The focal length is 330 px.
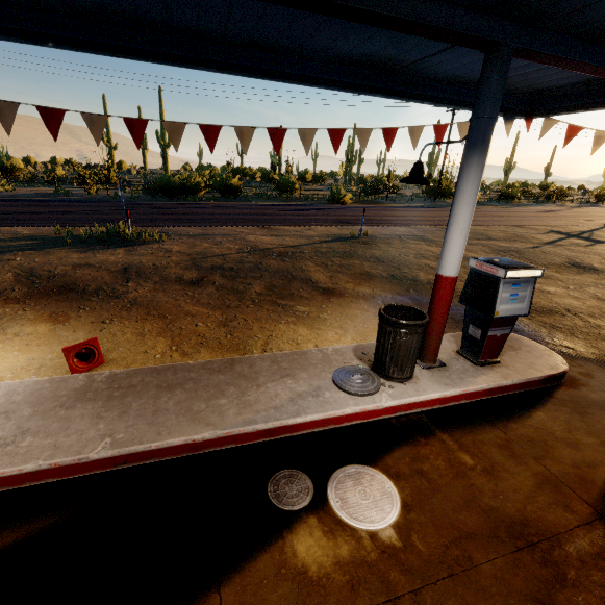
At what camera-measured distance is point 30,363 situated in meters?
4.60

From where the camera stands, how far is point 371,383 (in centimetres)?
430

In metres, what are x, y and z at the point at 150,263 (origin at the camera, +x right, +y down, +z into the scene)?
(-3.95, -1.00, 8.64)

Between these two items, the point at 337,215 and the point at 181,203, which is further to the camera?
the point at 181,203

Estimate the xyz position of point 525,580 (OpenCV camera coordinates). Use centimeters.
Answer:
(168, 210, 251)

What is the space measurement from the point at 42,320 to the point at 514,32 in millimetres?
7621

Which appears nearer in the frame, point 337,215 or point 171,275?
point 171,275

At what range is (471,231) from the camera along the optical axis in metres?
16.1

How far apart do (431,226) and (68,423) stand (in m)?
17.0

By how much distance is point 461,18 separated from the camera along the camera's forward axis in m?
3.23

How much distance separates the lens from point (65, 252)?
9.20m

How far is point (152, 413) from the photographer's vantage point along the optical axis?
361cm

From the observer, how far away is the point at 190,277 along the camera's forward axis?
26.4 feet

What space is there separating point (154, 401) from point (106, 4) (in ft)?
14.5

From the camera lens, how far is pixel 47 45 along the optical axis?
4.17 meters

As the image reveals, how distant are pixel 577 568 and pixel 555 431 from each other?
5.89 ft

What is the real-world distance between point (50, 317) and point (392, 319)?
226 inches

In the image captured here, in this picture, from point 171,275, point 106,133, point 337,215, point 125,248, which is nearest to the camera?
point 171,275

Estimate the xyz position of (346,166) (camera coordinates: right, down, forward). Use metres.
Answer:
(6.83, -21.27, 52.14)

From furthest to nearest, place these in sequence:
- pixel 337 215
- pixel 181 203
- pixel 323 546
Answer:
1. pixel 181 203
2. pixel 337 215
3. pixel 323 546

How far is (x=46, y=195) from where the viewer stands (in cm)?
2046

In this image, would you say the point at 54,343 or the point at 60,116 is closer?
the point at 60,116

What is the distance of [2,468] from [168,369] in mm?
1829
